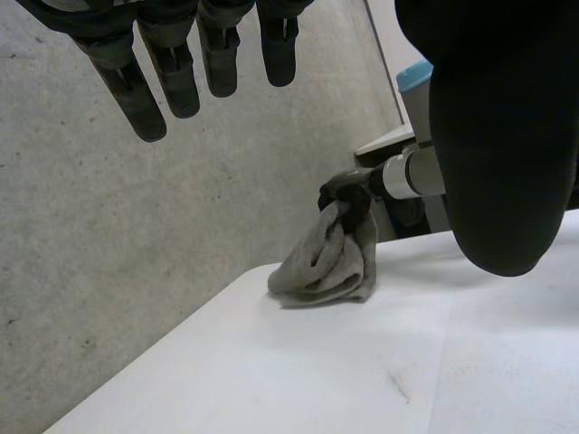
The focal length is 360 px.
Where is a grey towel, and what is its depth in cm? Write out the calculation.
Position in the image: (330, 266)
Opposite edges: (304, 305), (373, 219)
Span in the image = √((373 − 304)² + (305 − 219)²) = 110 px
Physical span ≈ 18.5 cm
Depth = focal length × physical span ÷ span in the image = 360 × 18.5 ÷ 110 = 60.5 cm
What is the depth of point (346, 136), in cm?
170.5
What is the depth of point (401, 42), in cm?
215.4
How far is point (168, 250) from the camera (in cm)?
76.5
